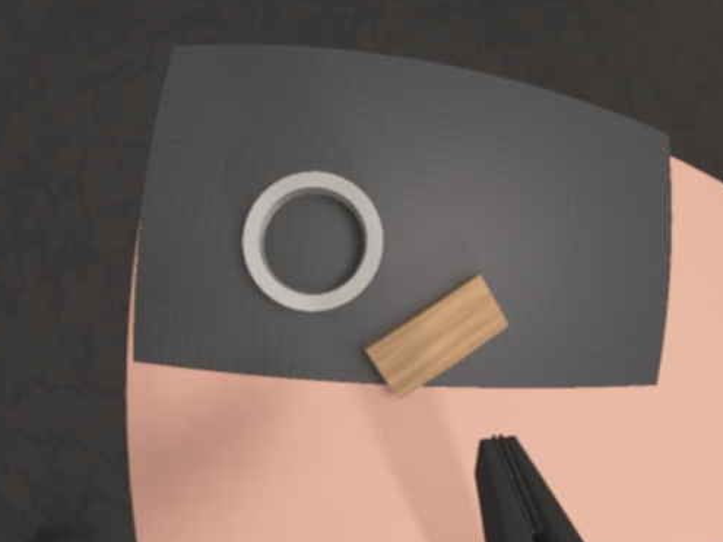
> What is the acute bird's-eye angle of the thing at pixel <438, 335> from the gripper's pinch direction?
roughly 30°
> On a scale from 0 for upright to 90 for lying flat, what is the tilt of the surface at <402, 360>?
roughly 90°
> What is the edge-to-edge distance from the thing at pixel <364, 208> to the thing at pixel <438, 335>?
roughly 3.7 cm
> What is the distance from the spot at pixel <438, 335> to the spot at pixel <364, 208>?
roughly 10.7 cm
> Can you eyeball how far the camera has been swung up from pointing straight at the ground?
roughly 5°
